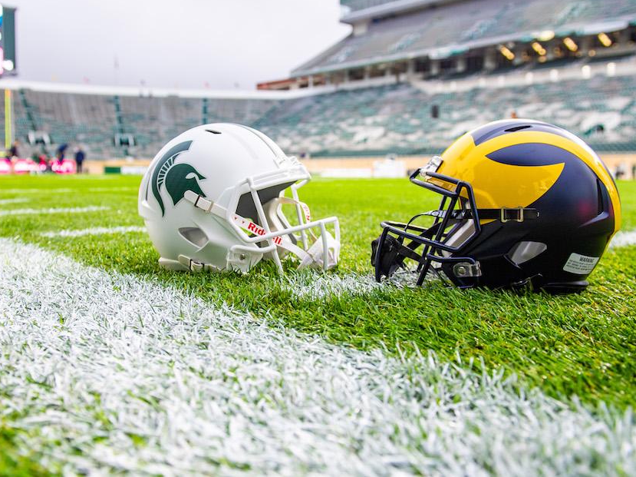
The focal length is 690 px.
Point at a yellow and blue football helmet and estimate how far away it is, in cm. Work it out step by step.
Location: (508, 211)
Opposite edges: (371, 246), (614, 186)
Apparent size = √((614 - 371)² + (246 - 186)²) = 250 px
True size ≈ 31.9 cm
Distance = focal length · true size / apparent size = 690 · 31.9 / 250 = 88.0 cm
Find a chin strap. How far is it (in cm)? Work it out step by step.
Location: (261, 230)
Opposite edges: (188, 192), (334, 262)
Apparent size = √((334 - 188)² + (262 - 192)²) = 162 px
True size ≈ 22.9 cm
Distance = focal length · true size / apparent size = 690 · 22.9 / 162 = 97.5 cm
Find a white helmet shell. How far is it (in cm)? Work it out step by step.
Location: (229, 203)
Opposite edges: (145, 175), (338, 238)
Apparent size = √((338 - 145)² + (238 - 175)²) = 203 px
True size ≈ 29.2 cm
Distance = focal length · true size / apparent size = 690 · 29.2 / 203 = 99.3 cm
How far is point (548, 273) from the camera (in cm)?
89.0
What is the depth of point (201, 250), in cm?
99.4
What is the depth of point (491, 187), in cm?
86.7
